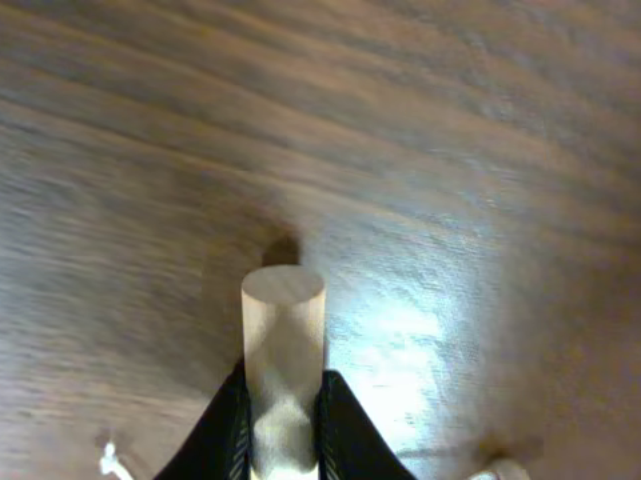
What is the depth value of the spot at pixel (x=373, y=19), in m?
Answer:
~0.072 metres
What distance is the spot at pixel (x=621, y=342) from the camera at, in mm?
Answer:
~116 millimetres
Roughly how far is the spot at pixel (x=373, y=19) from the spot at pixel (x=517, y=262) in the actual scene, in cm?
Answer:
~6.0 centimetres
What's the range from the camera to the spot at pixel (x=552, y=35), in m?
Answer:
~0.080 metres
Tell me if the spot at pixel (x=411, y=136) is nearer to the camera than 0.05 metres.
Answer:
no
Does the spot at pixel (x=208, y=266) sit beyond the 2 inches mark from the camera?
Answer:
yes
